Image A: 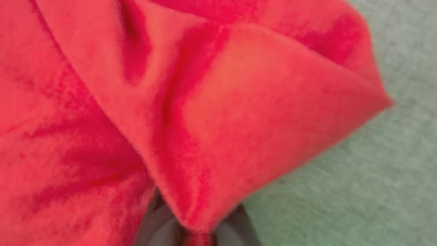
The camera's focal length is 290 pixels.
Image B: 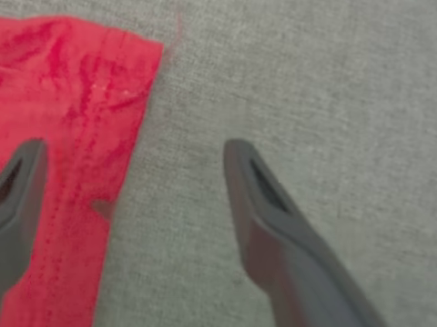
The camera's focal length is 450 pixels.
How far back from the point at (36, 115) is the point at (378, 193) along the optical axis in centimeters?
4.2 cm

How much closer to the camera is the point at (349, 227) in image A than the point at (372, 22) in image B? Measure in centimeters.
8.8 cm

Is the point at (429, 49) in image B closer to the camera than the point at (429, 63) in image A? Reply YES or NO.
NO

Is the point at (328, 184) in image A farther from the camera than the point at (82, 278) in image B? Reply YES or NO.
NO

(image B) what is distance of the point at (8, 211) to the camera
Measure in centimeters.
7.8 cm

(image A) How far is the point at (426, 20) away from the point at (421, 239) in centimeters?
6.4 cm

